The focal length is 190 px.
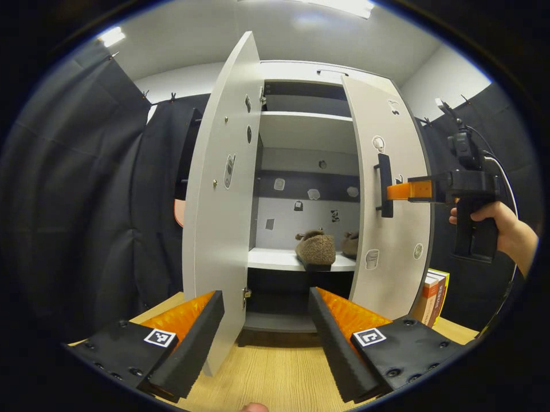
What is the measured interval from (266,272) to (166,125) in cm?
119.9

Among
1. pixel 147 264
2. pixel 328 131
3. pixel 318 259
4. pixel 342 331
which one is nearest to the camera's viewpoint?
pixel 342 331

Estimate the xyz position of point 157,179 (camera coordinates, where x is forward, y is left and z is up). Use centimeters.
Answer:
(92.2, 69.4, 18.1)

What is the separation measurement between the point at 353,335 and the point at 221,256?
225 millimetres

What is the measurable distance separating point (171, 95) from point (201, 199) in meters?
1.517

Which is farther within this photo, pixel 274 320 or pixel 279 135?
pixel 279 135

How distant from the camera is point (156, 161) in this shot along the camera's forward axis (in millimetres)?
917

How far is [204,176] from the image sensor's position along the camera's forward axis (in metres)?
0.190

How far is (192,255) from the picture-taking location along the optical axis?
171 mm

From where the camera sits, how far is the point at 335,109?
67.7cm

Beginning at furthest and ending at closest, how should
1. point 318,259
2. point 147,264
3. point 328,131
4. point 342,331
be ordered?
point 147,264 > point 328,131 > point 318,259 > point 342,331

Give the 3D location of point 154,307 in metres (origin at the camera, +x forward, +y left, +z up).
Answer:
(0.567, 0.531, -0.518)

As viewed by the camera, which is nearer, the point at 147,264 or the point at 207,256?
the point at 207,256

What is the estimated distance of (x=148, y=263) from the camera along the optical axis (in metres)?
0.827

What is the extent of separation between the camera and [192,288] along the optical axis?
0.553 feet

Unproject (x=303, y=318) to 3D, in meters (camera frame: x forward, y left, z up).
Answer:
(0.493, -0.101, -0.419)

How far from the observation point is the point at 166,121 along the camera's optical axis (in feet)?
3.221

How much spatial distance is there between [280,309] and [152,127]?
1.375 m

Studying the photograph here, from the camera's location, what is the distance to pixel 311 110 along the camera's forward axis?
2.342ft

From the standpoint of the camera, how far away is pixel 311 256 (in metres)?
0.392

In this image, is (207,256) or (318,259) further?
(318,259)

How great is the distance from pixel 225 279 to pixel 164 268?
2.993 ft

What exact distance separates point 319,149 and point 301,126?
21.0 centimetres
